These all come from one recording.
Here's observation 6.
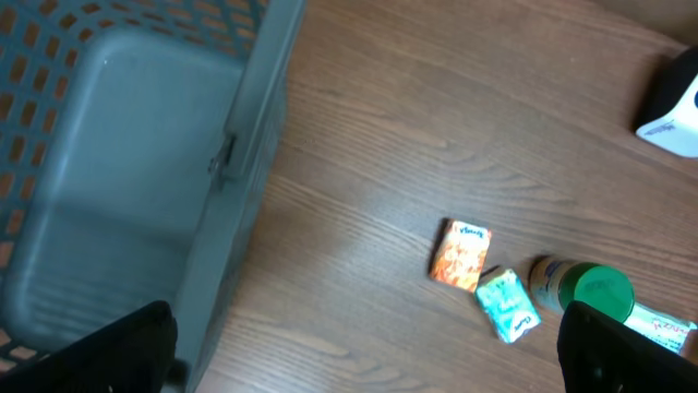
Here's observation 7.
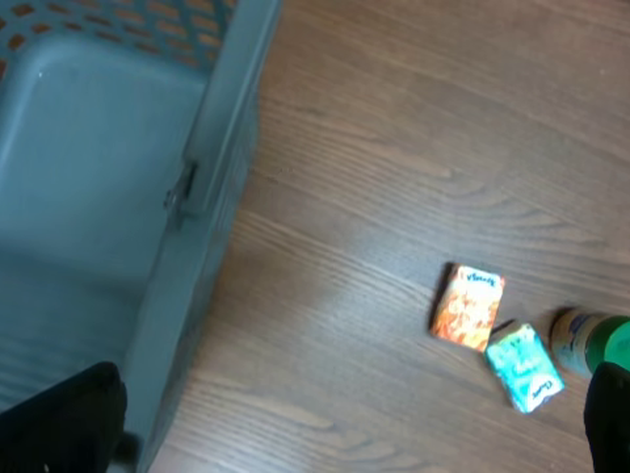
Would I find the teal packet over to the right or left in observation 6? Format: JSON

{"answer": "right"}

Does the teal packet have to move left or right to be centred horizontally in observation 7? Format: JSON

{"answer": "left"}

